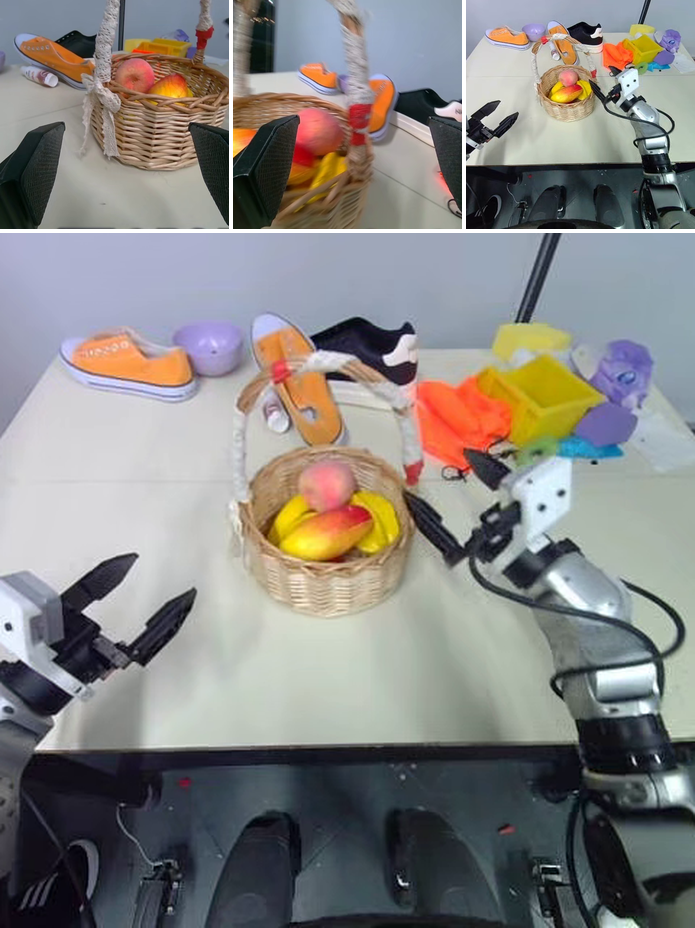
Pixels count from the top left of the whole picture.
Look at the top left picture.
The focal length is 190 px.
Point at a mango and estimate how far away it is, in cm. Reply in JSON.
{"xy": [171, 86], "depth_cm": 23.5}
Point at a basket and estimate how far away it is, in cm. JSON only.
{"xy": [163, 138], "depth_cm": 21.1}
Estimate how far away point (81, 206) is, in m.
0.191
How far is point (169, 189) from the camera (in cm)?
21.2
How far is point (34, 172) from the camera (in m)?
0.066
